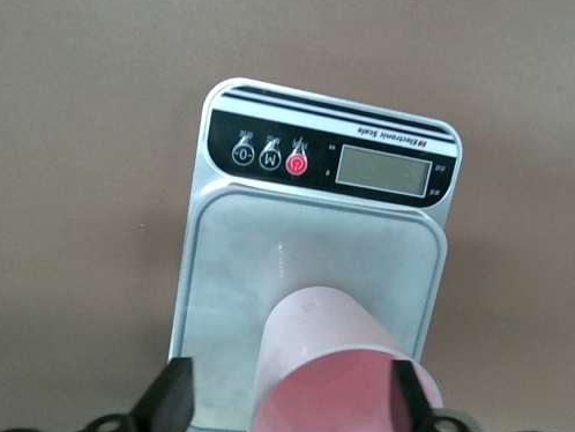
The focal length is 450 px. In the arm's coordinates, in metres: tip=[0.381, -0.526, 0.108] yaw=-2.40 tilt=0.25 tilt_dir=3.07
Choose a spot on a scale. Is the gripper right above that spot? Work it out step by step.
Scale: pixel (316, 262)
Spot straight below the gripper: (285, 345)
Gap right in the image ≈ 0.023 m
Gap up in the image ≈ 0.010 m
Image right, in the arm's axes = (cos(yaw), sin(yaw)) = (cos(-2.40), sin(-2.40)) = (-0.737, -0.675)
Image up, in the arm's axes = (-sin(yaw), cos(yaw)) = (0.675, -0.737)
Move = gap right × image right + gap up × image up = 0.023 × (-0.737, -0.675) + 0.010 × (0.675, -0.737) = (-0.010, -0.023) m
New position = tip + move = (0.381, -0.526) + (-0.010, -0.023) = (0.371, -0.549) m
Distance to move = √((-0.010)² + (-0.023)²) = 0.025 m
Lined up (within 0.02 m)? 0.025 ≥ 0.02, so no
